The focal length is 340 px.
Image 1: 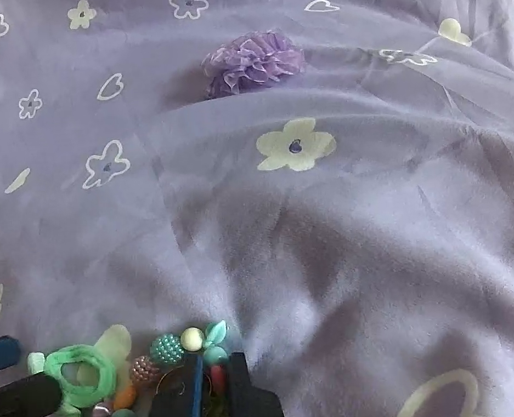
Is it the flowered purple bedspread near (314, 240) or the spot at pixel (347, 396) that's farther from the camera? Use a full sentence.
From the camera's viewpoint, the farther of the flowered purple bedspread near (314, 240) and the spot at pixel (347, 396) is the flowered purple bedspread near (314, 240).
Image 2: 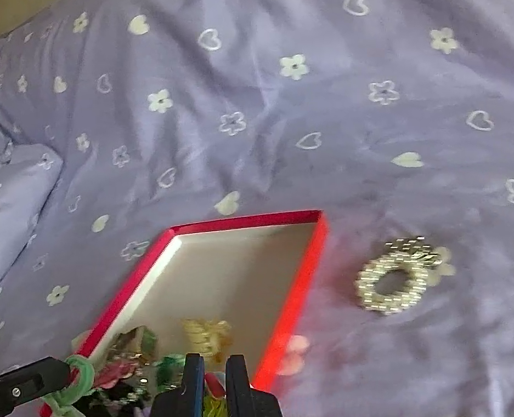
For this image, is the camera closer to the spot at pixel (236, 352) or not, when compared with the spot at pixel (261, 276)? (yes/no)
yes
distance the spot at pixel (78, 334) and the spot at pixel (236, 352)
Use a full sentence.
The distance from the spot at pixel (78, 334) to the spot at pixel (236, 352) is 21.9 cm.
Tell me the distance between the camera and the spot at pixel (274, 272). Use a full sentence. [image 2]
The estimated depth of the spot at pixel (274, 272) from the camera is 31.8 cm.
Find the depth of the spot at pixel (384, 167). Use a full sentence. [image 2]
Looking through the camera, the spot at pixel (384, 167) is about 37.0 cm away.
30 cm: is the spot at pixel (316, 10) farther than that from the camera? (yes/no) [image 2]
yes
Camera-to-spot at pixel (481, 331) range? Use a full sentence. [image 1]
The spot at pixel (481, 331) appears at a camera distance of 8.9 cm.
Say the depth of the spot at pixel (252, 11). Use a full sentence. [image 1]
The depth at the spot at pixel (252, 11) is 33.4 cm.
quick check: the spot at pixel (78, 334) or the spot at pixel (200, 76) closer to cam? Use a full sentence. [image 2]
Comparing how far the spot at pixel (78, 334) and the spot at pixel (200, 76) are from the camera, the nearer is the spot at pixel (78, 334).
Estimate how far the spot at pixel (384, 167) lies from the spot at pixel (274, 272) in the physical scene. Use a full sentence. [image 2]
Measured in 3D, the distance from the spot at pixel (274, 272) to the spot at pixel (384, 167) is 17.9 cm.
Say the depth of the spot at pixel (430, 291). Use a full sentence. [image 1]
Seen from the camera, the spot at pixel (430, 291) lies at a depth of 10.4 cm.
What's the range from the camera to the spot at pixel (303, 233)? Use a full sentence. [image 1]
The estimated depth of the spot at pixel (303, 233) from the camera is 13.3 cm.
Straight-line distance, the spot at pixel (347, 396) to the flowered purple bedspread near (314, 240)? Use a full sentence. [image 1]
Taking depth into account, the spot at pixel (347, 396) and the flowered purple bedspread near (314, 240) are 6.0 cm apart.
